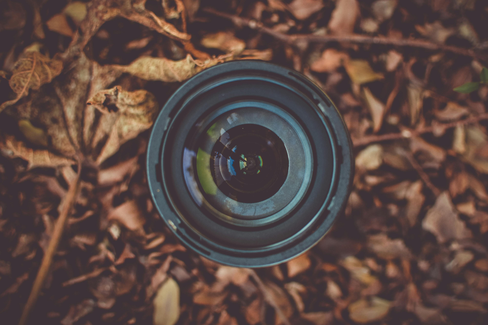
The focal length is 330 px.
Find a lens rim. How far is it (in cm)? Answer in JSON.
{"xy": [320, 215], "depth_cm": 11.8}
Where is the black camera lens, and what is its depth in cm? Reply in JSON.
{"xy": [249, 163], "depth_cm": 12.2}
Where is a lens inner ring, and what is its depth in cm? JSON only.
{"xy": [287, 188], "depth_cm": 12.1}
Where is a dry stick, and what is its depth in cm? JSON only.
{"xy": [421, 173], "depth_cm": 15.6}
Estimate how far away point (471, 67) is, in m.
0.16
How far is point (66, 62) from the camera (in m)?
0.14
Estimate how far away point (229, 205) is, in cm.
12.2
